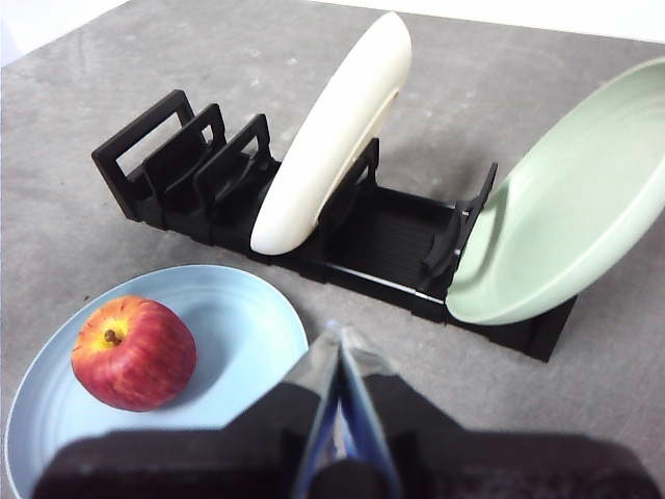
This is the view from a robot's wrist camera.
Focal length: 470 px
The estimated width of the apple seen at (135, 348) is 8 cm.
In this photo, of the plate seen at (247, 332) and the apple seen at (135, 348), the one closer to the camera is the apple.
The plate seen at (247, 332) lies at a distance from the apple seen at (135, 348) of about 9 cm.
